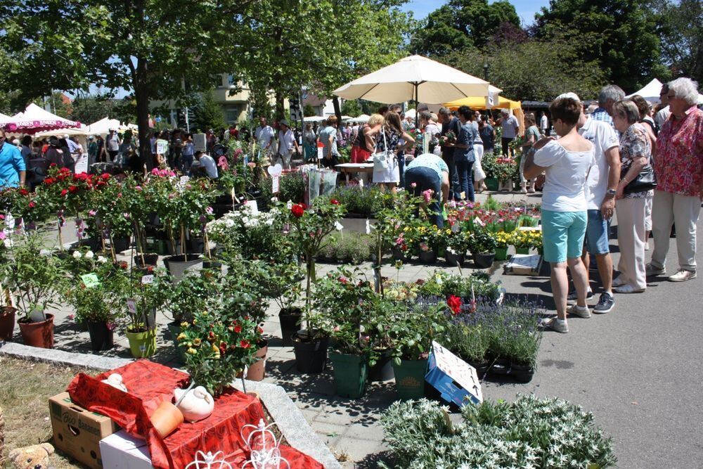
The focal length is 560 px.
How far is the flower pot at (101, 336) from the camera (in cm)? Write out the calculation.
Endpoints: (99, 321), (99, 351)
Actual size ≈ 27.0 cm
Apparent size = 351 - 321 = 30 px
Distance from the camera = focal length · actual size / apparent size = 560 · 27.0 / 30 = 504.0 cm
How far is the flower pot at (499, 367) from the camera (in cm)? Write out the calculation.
Endpoints: (489, 369), (510, 369)
Actual size ≈ 15.7 cm
Apparent size = 510 - 489 = 21 px
Distance from the camera = focal length · actual size / apparent size = 560 · 15.7 / 21 = 418.7 cm
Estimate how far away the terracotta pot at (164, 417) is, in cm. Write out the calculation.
Endpoints: (154, 429), (178, 407)
Actual size ≈ 16.1 cm
Apparent size = √((178 - 154)² + (429 - 407)²) = 33 px
Distance from the camera = focal length · actual size / apparent size = 560 · 16.1 / 33 = 273.2 cm
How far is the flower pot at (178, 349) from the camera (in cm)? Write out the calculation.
Endpoints: (173, 321), (181, 365)
Actual size ≈ 38.0 cm
Apparent size = √((181 - 173)² + (365 - 321)²) = 45 px
Distance from the camera = focal length · actual size / apparent size = 560 · 38.0 / 45 = 472.9 cm
